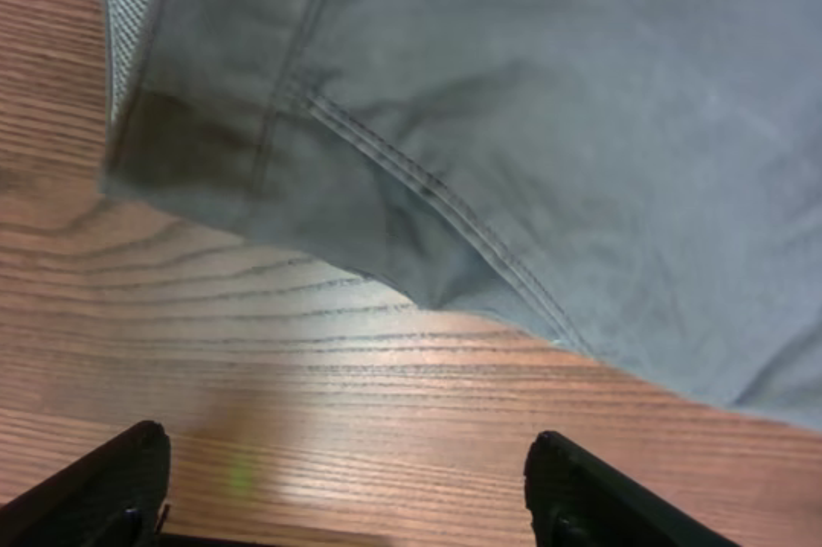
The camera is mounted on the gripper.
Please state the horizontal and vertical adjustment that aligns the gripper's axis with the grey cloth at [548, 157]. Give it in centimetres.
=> right: 6.7 and up: 3.4
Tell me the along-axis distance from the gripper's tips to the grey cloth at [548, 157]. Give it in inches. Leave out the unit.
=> 3.8
